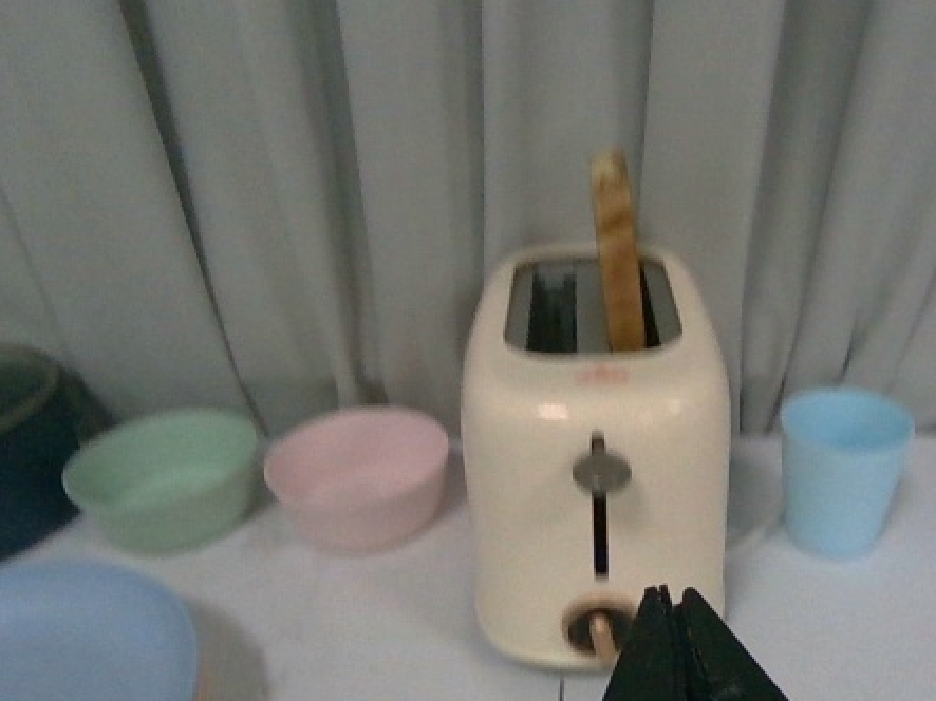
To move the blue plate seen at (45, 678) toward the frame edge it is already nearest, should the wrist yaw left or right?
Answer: Right.
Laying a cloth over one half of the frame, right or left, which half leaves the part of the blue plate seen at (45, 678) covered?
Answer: Left.
